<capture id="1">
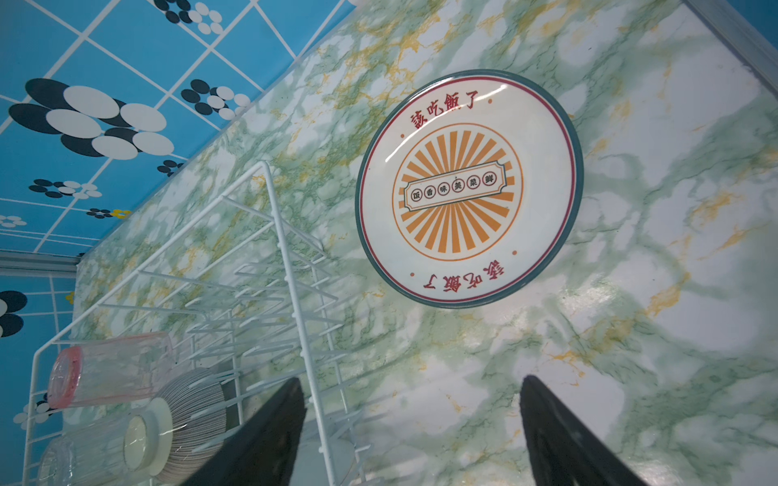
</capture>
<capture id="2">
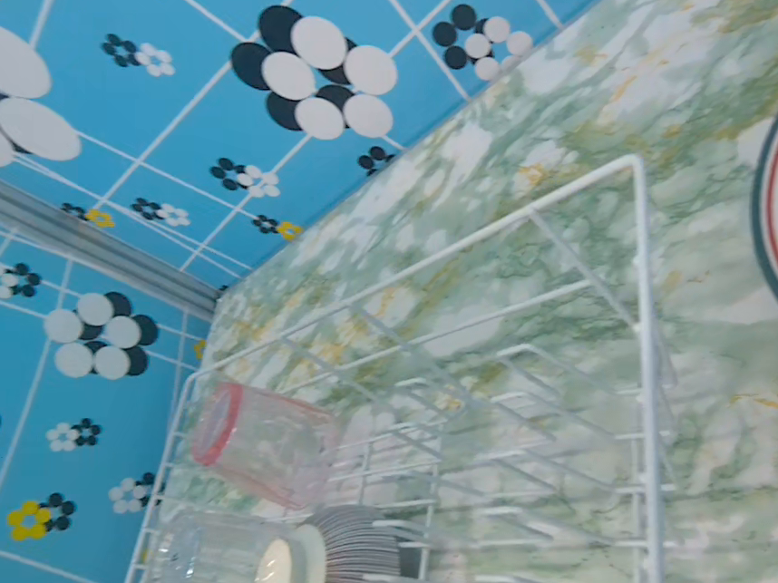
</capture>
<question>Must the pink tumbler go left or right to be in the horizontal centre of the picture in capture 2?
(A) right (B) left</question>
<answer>A</answer>
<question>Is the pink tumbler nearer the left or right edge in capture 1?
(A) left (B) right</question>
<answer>A</answer>
